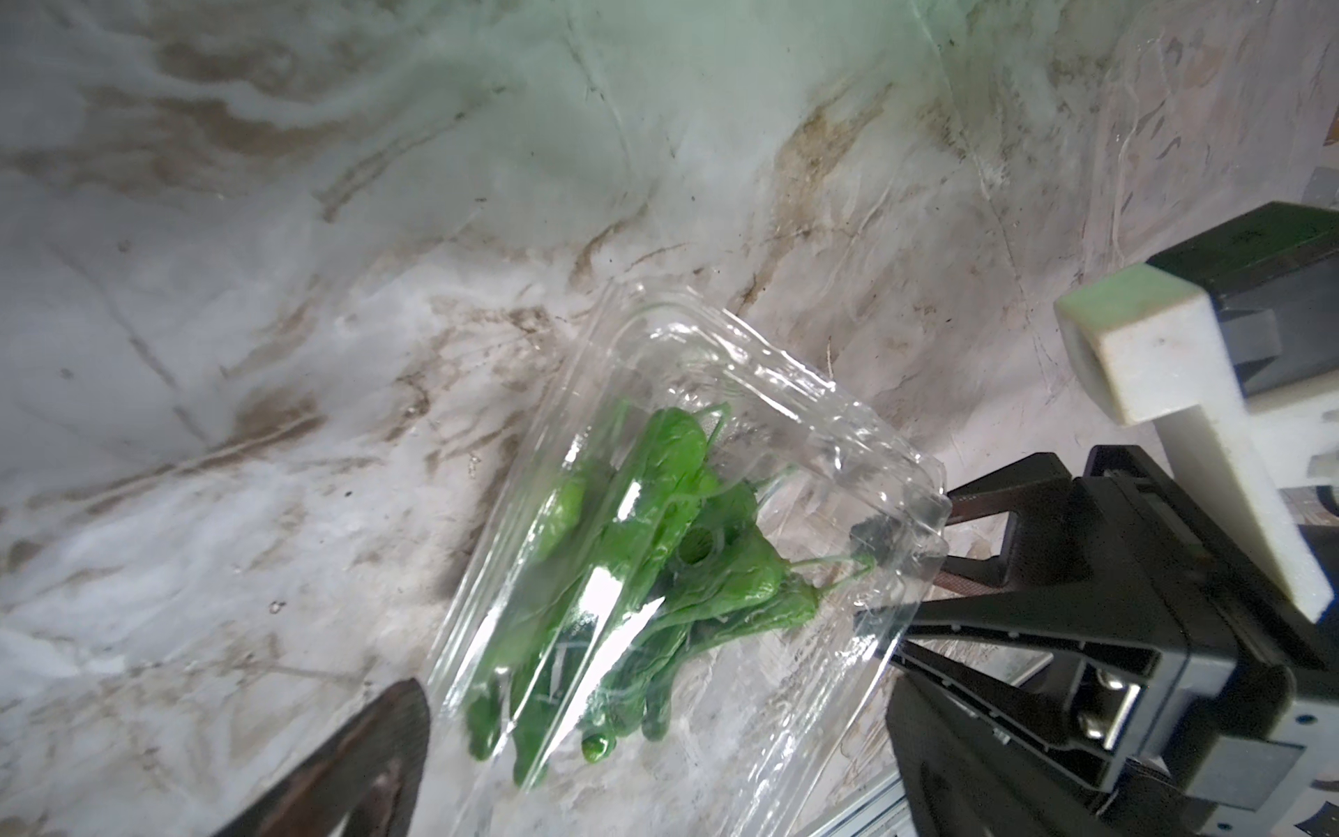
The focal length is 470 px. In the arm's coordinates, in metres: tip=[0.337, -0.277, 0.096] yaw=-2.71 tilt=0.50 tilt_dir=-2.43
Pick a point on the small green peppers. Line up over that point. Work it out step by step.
Small green peppers: at (651, 522)
Going straight down, the gripper lands at: (593, 580)
Gap right in the picture ≈ 0.017 m
Gap up in the picture ≈ 0.013 m
Picture right, in the arm's axes = (cos(yaw), sin(yaw)) = (cos(-2.71), sin(-2.71)) = (-0.908, -0.418)
Picture up, in the arm's axes = (-sin(yaw), cos(yaw)) = (0.418, -0.908)
Move = gap right * picture right + gap up * picture up = 0.017 * (-0.908, -0.418) + 0.013 * (0.418, -0.908) = (-0.010, -0.019) m
Goal = tip + move = (0.337, -0.277) + (-0.010, -0.019) = (0.327, -0.296) m
Length of the move = sqrt((-0.010)^2 + (-0.019)^2) = 0.021 m
Lined up before moving (within 0.02 m)? 0.021 >= 0.02, so no
